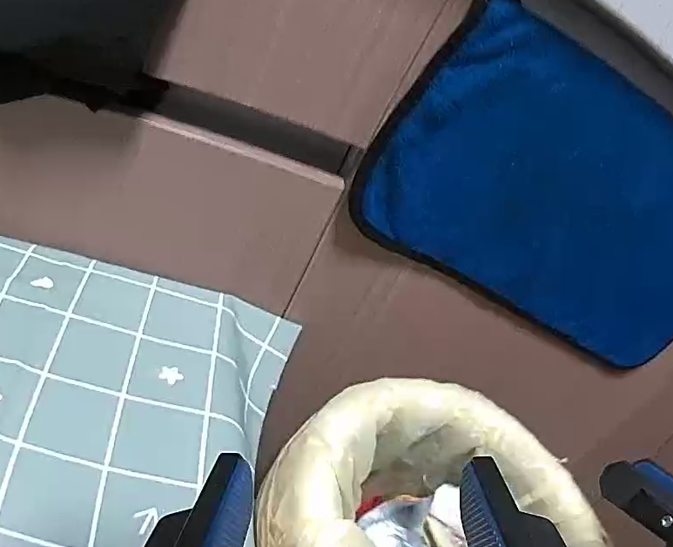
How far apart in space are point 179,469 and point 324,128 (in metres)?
0.215

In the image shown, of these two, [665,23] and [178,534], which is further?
[665,23]

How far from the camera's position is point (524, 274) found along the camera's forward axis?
39.3cm

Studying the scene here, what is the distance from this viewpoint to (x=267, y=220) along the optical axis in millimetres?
358

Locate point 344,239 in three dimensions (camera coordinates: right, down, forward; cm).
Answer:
(0.5, -2.4, 37.1)

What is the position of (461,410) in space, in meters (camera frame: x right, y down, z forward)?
(0.088, 0.096, 0.362)

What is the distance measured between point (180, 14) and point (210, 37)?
2.3cm

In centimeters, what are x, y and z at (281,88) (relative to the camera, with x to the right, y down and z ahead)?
(-3.3, -11.2, 30.8)

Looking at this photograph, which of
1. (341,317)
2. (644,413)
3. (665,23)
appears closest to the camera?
(665,23)

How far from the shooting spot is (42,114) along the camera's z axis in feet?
0.969

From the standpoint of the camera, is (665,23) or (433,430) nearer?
(665,23)

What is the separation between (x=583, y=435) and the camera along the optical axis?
1.744ft

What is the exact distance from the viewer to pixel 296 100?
0.314 metres

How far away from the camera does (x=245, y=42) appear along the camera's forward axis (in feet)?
0.948

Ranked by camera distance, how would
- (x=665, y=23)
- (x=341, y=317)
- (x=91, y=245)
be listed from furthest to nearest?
(x=341, y=317), (x=91, y=245), (x=665, y=23)

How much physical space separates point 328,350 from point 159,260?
15.2 cm

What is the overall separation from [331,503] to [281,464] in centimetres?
4.5

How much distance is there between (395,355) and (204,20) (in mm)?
294

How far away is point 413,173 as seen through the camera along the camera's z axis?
333 mm

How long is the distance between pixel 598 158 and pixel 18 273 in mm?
400

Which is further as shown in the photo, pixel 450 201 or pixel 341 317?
pixel 341 317

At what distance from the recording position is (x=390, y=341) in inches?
16.85

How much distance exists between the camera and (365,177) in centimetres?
32.8
